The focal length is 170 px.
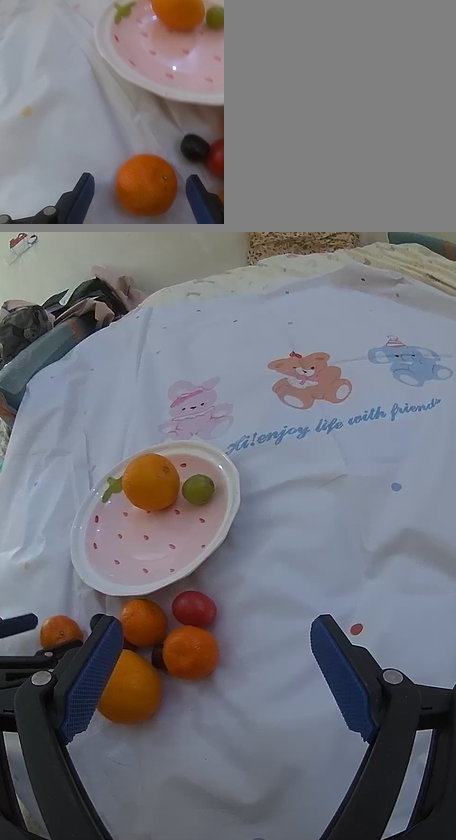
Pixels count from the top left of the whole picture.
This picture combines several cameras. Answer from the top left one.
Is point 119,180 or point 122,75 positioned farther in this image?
point 122,75

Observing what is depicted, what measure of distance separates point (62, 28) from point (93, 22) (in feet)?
0.13

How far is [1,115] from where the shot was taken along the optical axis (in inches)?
6.25

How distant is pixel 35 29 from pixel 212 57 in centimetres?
22.8

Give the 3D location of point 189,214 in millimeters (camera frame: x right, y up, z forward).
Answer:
(58, -79, 105)

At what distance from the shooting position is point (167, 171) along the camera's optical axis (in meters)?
0.10

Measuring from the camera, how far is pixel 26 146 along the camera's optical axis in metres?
0.14

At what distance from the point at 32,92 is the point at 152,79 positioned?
114 mm

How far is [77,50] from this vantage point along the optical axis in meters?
0.18

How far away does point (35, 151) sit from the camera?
141 mm

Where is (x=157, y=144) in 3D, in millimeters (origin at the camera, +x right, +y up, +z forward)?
(36, -26, 132)

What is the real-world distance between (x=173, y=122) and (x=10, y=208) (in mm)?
176

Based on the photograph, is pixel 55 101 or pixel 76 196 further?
pixel 55 101

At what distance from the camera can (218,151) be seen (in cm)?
11.0

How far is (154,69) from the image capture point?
160 millimetres

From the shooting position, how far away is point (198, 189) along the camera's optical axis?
0.08m

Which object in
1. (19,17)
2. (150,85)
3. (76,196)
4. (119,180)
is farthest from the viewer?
(19,17)
